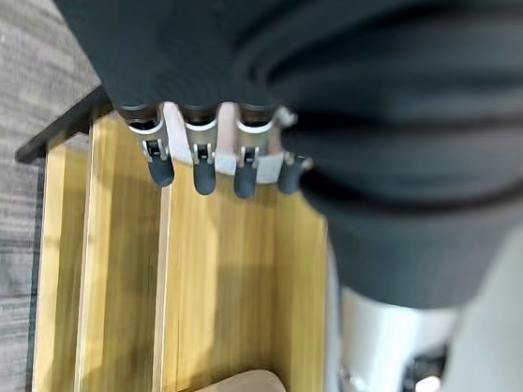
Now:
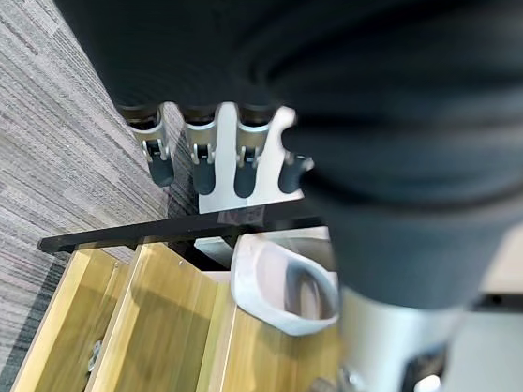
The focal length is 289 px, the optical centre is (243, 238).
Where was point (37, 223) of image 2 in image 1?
[6, 136]
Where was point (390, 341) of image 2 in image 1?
on the gripper
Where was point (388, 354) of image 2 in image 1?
on the gripper
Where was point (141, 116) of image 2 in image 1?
on the gripper
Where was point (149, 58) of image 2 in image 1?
on the gripper
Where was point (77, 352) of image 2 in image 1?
hidden
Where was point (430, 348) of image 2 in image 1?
on the gripper
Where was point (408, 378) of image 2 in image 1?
on the gripper
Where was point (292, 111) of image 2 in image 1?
on the gripper
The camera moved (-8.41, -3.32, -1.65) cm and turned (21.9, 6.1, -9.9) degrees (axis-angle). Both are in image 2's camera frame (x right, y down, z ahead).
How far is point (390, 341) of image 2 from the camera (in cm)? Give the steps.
Match in image 1: it moves with the camera, so can't triangulate
Depth ≈ 7.4 cm
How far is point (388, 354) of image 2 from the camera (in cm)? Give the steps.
Match in image 1: it moves with the camera, so can't triangulate
Depth ≈ 7.7 cm
